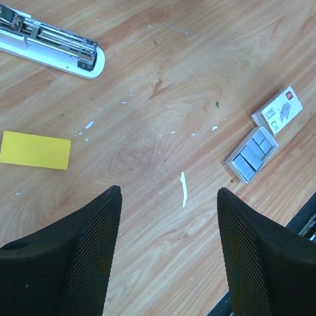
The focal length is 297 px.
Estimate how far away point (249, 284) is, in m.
0.085
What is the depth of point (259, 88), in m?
0.332
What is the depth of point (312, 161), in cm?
35.1
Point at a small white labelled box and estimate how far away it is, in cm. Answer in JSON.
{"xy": [279, 109], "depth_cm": 31.8}
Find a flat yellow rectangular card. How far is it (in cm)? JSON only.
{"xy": [34, 151], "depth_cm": 23.1}
